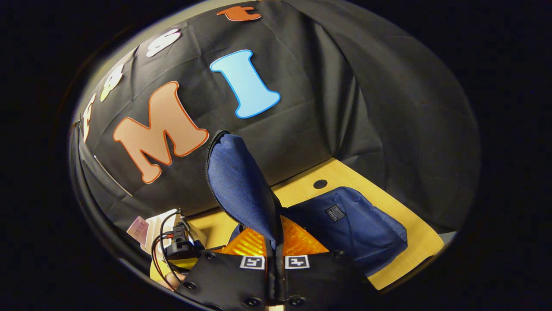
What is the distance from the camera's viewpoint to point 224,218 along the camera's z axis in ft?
1.738

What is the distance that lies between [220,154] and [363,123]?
24.45 inches

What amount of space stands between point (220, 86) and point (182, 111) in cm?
14.6

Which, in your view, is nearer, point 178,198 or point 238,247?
point 238,247

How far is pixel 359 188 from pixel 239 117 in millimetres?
455

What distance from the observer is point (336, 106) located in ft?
1.516

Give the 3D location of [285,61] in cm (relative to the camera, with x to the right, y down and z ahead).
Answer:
(2.8, -35.8, 33.4)

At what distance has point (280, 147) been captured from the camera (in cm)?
47.5

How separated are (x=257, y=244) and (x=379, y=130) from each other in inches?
25.39

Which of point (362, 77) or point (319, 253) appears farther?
point (362, 77)

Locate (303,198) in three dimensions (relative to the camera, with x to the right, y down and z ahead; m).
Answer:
(0.097, 0.155, 0.463)

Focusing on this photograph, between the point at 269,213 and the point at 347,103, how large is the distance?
564 millimetres

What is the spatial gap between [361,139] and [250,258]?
663mm

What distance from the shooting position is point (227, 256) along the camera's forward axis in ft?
0.198

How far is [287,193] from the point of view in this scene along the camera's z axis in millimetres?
519

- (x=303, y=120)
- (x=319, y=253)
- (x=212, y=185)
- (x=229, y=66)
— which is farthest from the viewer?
(x=303, y=120)

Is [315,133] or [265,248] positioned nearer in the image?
[265,248]

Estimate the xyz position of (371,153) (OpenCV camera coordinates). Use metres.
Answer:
(0.464, -0.034, 0.551)

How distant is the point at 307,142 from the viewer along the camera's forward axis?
19.66 inches

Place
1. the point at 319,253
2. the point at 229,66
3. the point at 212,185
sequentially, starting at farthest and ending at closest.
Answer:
1. the point at 229,66
2. the point at 212,185
3. the point at 319,253

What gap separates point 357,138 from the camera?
556 mm

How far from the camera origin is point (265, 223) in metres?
0.088

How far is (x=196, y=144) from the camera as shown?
38.9 centimetres
